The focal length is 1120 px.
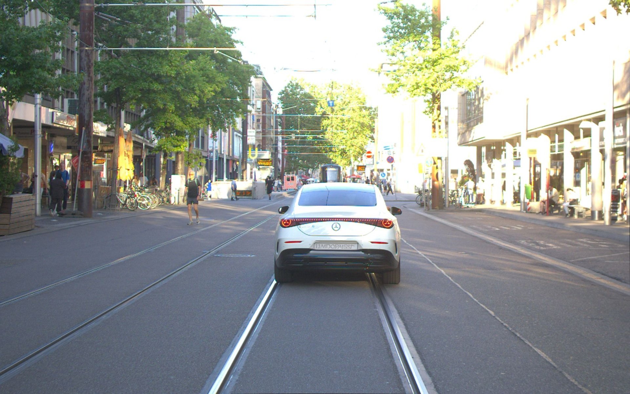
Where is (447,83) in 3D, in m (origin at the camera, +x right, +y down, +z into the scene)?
(7.11, -5.73, 59.32)

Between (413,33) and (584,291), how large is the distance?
46.4 m

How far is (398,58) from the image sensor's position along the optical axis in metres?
60.4

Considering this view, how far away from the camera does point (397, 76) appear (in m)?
60.3

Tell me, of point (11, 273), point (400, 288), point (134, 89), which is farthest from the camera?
point (134, 89)

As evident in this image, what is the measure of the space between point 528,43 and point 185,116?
18229 millimetres

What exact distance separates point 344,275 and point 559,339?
4750mm

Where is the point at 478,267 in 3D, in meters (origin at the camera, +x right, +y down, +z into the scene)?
(3.02, 1.35, 20.53)

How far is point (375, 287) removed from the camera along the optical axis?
16.0 m

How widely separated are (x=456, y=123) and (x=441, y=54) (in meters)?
8.17

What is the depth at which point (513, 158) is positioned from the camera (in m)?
65.4

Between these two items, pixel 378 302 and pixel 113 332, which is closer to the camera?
pixel 113 332

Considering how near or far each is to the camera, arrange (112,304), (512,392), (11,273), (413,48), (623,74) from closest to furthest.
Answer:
(512,392) → (112,304) → (11,273) → (623,74) → (413,48)

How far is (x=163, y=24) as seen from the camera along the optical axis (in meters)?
45.1

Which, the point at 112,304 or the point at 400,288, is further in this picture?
the point at 400,288

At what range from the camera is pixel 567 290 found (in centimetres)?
1661

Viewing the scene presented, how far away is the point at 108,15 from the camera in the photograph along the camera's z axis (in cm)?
4066

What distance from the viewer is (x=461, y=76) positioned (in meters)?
61.1

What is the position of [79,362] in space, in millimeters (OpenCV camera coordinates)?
(-1927, 1390, 9289)

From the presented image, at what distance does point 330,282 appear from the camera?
54.2 ft

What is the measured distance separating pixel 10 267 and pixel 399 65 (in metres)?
44.0

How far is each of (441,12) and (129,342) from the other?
49.2m
